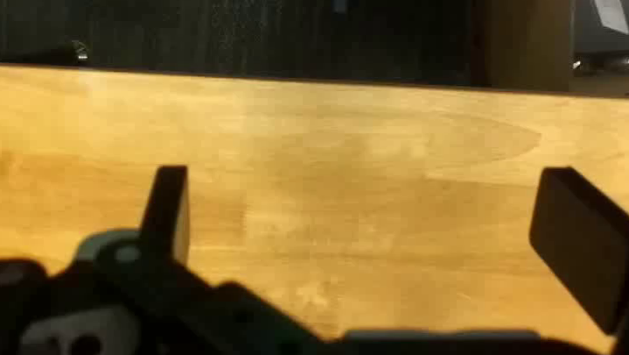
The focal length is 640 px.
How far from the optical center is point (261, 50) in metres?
1.24

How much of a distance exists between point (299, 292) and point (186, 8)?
833mm

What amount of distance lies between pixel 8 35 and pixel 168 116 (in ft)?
3.01

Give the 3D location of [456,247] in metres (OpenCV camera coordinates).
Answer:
(0.112, 0.056, 0.535)

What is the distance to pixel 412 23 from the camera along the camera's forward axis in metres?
1.21

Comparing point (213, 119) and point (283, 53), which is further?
point (283, 53)

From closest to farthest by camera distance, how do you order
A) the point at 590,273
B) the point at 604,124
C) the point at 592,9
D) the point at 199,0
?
the point at 590,273 < the point at 604,124 < the point at 592,9 < the point at 199,0

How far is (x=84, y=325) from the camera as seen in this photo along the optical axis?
11.0 centimetres

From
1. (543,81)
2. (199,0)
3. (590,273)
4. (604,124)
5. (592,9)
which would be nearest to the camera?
(590,273)

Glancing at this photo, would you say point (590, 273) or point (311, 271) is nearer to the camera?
point (590, 273)

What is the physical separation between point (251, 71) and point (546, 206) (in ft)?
3.67

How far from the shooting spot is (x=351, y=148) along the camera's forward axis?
1.709 ft

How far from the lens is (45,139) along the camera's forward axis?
1.733 ft

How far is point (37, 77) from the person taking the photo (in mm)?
517

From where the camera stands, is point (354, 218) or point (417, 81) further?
point (417, 81)

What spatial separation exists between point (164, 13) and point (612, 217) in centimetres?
119.0

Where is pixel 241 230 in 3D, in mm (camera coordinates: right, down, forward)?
(-62, 44, 540)

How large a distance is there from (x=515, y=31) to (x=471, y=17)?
21.7 centimetres

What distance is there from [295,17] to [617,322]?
1.14m

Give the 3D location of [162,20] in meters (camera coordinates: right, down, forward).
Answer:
(-0.300, -0.309, 1.230)

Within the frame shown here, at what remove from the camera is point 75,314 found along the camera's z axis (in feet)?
0.35

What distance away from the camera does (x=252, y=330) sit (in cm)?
8.9

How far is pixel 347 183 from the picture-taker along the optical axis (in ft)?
1.73
